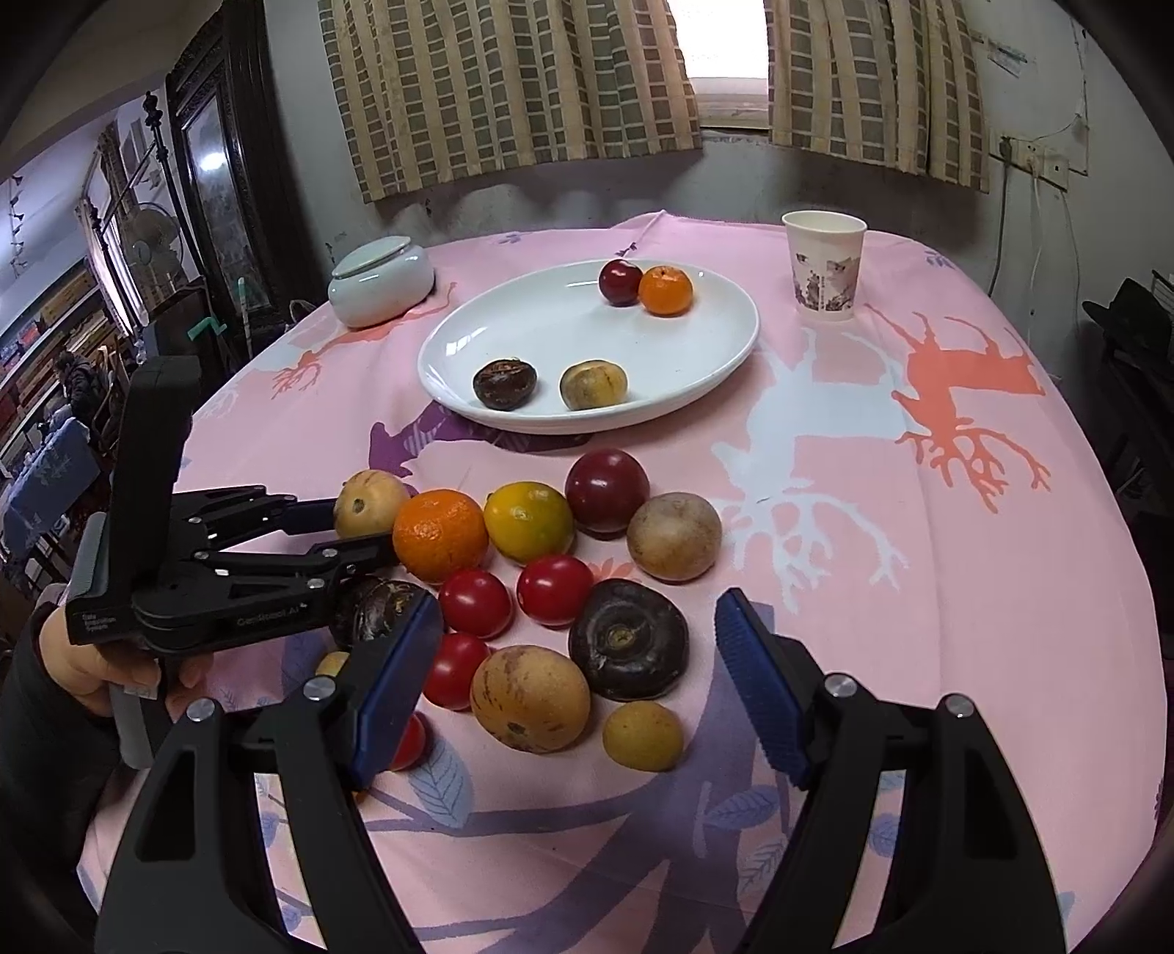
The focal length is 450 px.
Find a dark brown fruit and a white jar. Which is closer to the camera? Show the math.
Dark brown fruit: pixel (503, 385), depth ≈ 28.1 cm
White jar: pixel (385, 276), depth ≈ 45.1 cm
Compare the depths: 28.1 < 45.1
Closer: dark brown fruit
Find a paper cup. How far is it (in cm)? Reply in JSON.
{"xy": [825, 243], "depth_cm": 27.2}
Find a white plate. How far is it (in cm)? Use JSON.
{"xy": [552, 319], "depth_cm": 38.6}
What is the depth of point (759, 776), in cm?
12.6
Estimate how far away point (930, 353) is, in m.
0.260
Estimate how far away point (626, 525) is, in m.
0.207
